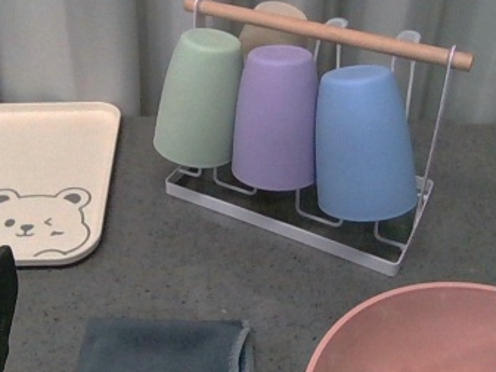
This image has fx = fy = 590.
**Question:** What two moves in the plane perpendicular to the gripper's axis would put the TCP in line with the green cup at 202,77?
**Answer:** 0.6 cm left / 13.6 cm down

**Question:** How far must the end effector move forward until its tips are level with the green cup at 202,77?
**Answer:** 36.7 cm

